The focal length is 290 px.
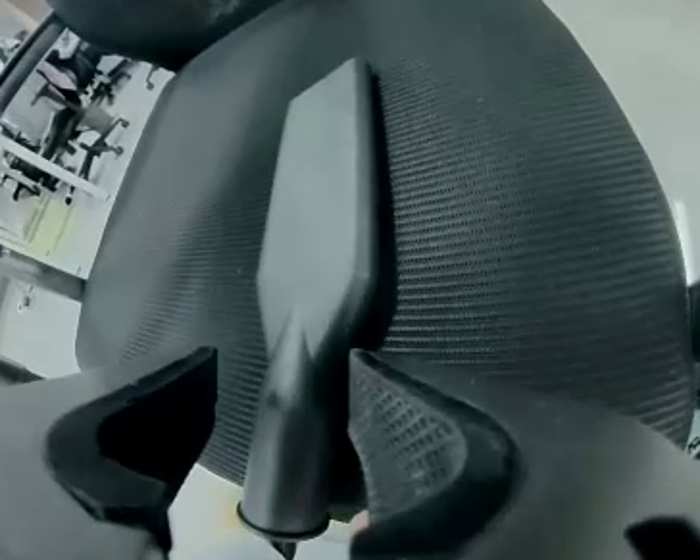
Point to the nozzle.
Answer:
(316,229)

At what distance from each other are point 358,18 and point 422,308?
225 millimetres

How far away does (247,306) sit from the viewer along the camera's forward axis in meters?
0.163

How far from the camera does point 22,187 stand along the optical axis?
4.891 feet

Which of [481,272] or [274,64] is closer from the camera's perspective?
[481,272]

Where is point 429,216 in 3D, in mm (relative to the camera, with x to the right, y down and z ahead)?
(37, -28, 133)

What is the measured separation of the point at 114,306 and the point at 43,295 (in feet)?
8.750

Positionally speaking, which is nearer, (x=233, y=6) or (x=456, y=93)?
(x=456, y=93)

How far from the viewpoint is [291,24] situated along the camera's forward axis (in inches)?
8.56

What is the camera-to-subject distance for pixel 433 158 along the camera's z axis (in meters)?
0.137

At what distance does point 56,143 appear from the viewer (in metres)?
1.126

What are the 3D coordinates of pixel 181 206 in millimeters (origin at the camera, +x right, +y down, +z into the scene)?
(-143, -59, 216)

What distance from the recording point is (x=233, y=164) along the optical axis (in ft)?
0.650

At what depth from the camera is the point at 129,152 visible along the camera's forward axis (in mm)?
1514

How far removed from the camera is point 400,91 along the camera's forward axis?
151mm

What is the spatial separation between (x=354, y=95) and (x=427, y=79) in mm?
45

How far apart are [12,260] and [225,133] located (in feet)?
0.973

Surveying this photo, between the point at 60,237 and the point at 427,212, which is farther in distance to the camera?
the point at 60,237
